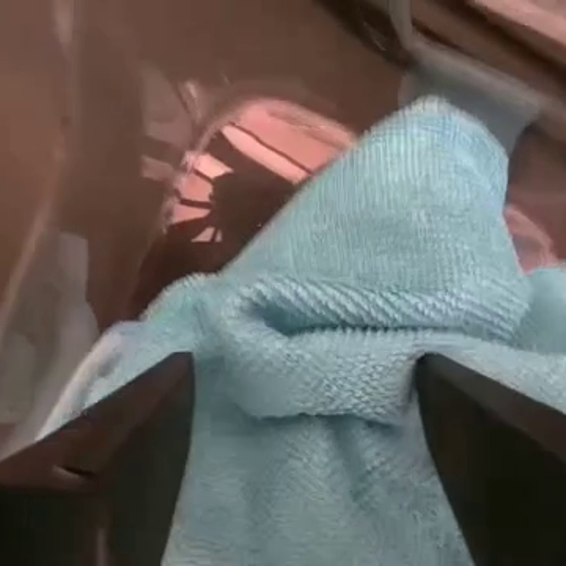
Prompt: how far to strafe and how far to raise or lower to aim at the bunched teal towel near <371, 299>
Response: Right 0.5 in, up 0.6 in

